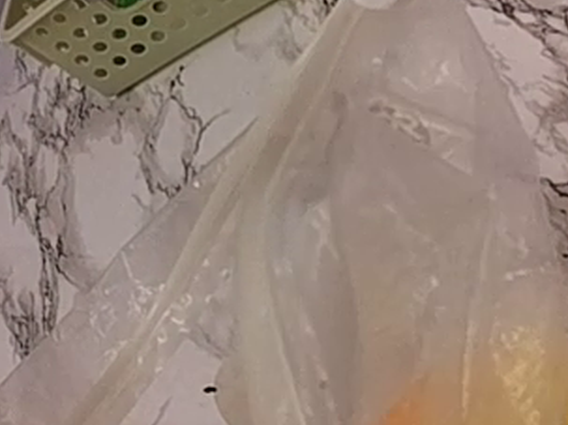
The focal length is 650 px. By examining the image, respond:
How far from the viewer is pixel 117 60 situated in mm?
350

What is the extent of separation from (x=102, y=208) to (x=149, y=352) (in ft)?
0.33

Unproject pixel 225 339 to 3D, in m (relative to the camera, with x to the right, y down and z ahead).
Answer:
(-0.024, 0.053, 0.263)

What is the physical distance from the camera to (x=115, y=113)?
374 millimetres

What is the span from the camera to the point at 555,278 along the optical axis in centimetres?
18.8

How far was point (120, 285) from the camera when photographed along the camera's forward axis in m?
0.30

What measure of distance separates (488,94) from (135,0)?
0.644 feet

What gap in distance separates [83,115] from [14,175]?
0.07 m

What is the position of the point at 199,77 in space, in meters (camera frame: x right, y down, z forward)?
(-0.046, -0.072, 0.342)

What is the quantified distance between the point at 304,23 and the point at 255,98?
0.150ft

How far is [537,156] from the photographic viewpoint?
0.22 metres

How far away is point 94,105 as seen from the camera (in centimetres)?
39.1

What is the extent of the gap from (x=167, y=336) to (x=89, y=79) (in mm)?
168

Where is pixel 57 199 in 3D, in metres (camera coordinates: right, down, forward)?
(-0.137, -0.007, 0.374)

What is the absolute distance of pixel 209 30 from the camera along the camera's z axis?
34.0 centimetres

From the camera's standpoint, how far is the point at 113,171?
352 millimetres

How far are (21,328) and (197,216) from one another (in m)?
0.14

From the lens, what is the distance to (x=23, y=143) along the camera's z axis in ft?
1.40
